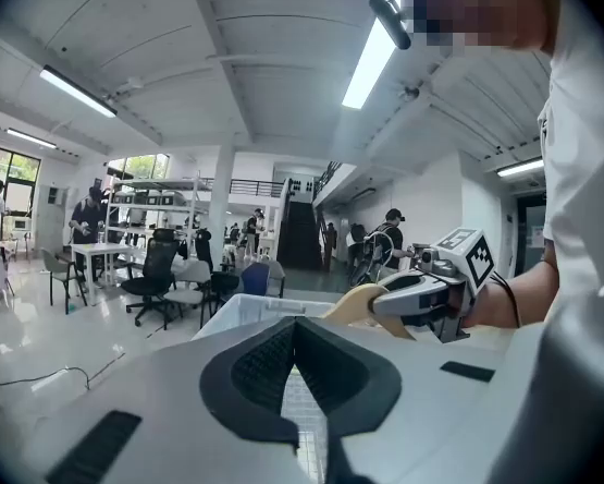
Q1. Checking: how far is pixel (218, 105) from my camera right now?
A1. About 5 feet.

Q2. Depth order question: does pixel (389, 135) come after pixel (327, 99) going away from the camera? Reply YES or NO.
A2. YES.

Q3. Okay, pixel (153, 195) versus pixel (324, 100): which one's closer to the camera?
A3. Pixel (324, 100).

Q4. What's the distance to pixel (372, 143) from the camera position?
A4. About 8 feet.

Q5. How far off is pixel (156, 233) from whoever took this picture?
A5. About 6 feet.

